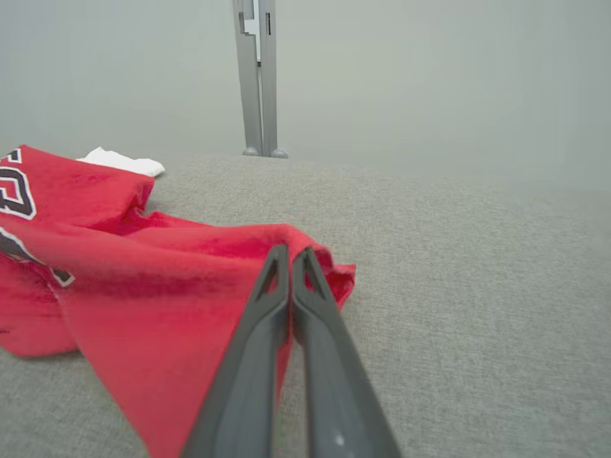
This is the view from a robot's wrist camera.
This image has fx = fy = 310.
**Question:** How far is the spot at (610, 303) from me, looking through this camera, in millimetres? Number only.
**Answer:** 218

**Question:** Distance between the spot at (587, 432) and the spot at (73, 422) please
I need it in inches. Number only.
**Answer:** 9.7

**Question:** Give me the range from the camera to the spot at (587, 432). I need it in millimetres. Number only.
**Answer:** 152

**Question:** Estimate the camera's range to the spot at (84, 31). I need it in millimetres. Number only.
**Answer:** 595

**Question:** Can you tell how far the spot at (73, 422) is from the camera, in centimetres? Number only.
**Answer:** 13.9

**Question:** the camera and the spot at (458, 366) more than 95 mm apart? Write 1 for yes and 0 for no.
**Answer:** 1

